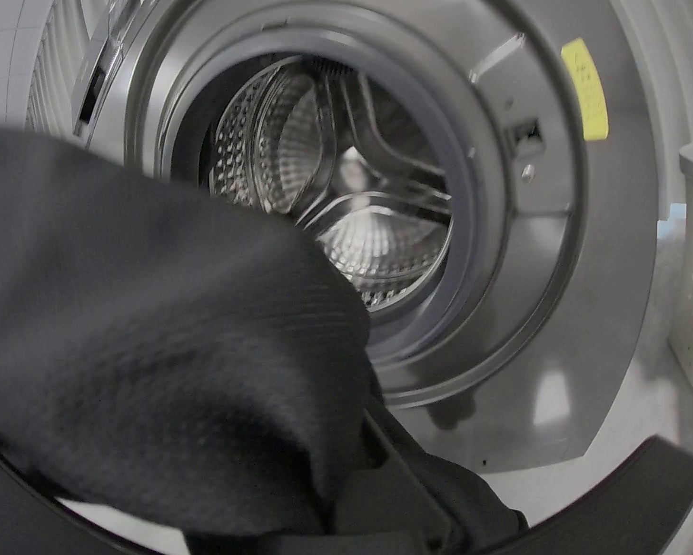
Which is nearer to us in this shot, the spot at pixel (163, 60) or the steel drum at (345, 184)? Pretty sure it's the spot at pixel (163, 60).
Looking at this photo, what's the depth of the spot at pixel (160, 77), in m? Looks like 0.154 m.
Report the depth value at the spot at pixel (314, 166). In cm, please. I'd estimate 46.3 cm.
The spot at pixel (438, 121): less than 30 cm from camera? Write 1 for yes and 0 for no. 1
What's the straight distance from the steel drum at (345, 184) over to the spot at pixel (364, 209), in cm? That's roughly 6.3 cm.
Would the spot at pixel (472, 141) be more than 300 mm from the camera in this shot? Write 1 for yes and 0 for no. 0
